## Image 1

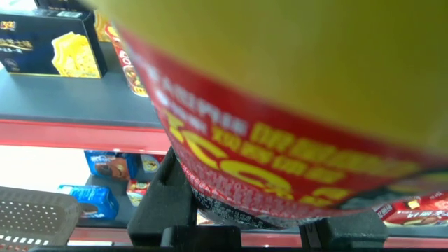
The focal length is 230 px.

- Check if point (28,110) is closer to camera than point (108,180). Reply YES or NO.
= YES
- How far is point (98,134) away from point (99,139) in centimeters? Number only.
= 0.8
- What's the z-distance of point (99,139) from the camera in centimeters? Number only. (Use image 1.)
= 34.3
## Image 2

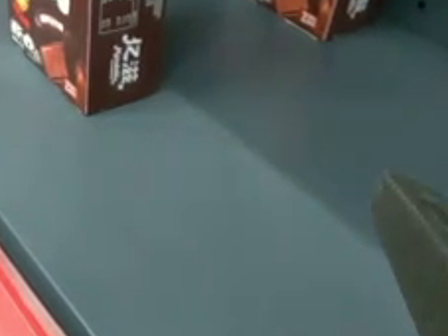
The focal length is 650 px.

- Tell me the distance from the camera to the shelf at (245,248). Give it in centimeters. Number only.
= 28.7
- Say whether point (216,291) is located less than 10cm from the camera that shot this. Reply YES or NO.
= NO
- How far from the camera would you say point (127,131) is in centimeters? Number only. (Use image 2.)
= 33.6
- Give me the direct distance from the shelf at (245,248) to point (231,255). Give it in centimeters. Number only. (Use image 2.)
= 0.8
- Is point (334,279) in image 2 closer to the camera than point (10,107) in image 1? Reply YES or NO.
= YES
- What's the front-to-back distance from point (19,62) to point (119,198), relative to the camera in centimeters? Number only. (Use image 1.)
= 26.3
